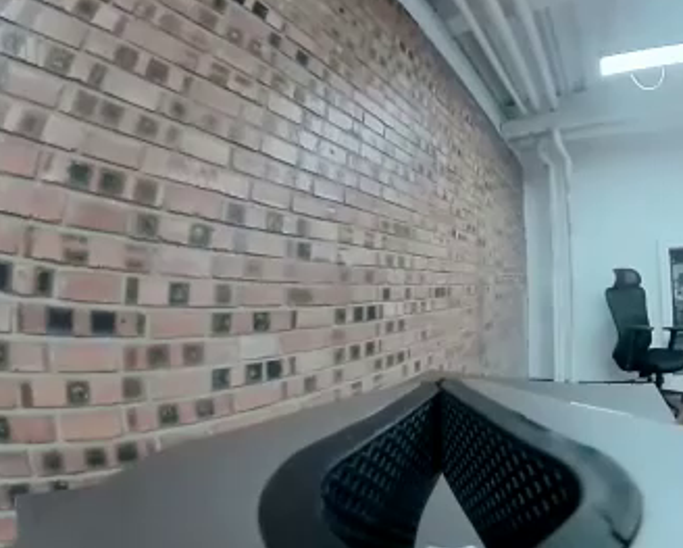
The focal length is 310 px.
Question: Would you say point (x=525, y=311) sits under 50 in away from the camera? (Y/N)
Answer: N

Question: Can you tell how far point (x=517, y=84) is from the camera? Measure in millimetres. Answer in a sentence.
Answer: Along the camera's viewing axis, point (x=517, y=84) is 1813 mm out.

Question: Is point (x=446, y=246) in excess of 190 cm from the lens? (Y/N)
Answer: N

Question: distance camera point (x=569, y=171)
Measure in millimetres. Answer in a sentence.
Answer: The camera sees point (x=569, y=171) at a depth of 2295 mm.

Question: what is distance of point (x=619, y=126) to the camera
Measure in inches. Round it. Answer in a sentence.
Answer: From where the picture was taken, point (x=619, y=126) is about 67 in away.

